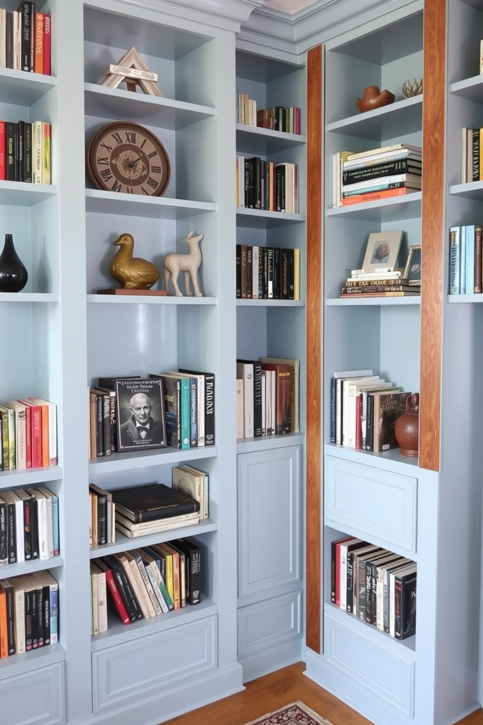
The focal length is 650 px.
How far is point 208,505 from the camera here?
252 cm

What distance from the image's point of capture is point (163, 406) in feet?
8.08

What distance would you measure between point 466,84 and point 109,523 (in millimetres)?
1851

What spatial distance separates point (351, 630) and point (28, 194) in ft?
6.48

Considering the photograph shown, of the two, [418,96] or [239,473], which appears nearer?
[418,96]

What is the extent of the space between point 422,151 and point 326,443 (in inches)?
45.6

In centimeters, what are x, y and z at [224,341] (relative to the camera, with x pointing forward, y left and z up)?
(244, 6, 8)

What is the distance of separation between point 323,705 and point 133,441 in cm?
124

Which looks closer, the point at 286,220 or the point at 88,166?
the point at 88,166

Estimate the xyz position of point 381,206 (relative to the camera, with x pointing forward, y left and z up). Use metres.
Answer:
(2.35, -0.51, 0.56)

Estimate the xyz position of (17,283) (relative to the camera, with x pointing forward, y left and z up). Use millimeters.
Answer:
(2076, 717, 251)

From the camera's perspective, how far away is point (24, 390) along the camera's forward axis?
235 centimetres

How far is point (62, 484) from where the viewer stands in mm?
2117

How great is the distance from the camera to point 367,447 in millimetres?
2494

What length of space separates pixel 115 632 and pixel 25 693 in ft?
1.09

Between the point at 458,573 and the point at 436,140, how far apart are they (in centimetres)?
146

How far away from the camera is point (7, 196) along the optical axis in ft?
6.91

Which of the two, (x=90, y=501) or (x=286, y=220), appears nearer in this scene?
(x=90, y=501)

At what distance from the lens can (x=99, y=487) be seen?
2.37 m

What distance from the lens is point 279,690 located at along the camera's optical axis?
2572 mm

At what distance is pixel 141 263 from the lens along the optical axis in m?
2.34
